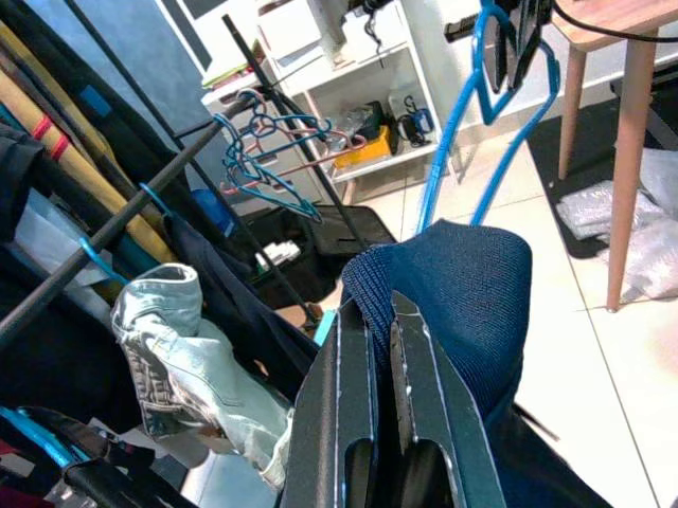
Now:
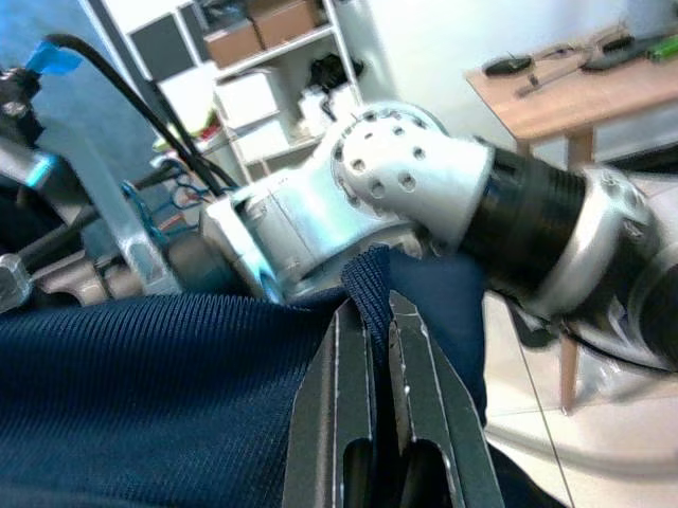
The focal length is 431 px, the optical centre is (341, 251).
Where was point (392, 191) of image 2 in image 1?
moved
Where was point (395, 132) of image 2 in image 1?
moved
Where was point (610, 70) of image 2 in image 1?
out of view
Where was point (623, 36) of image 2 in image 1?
out of view
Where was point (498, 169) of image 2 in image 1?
moved
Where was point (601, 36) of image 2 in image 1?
out of view
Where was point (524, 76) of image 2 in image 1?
out of view
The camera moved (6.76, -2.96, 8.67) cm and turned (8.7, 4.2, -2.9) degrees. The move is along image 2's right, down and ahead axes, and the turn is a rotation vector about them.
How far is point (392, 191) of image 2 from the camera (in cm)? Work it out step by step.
Same point in image 1: it moved, so can't triangulate
Depth by eye ≈ 18.4 cm
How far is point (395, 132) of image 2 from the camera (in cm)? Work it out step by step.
Same point in image 1: it moved, so can't triangulate
Depth by eye ≈ 18.9 cm
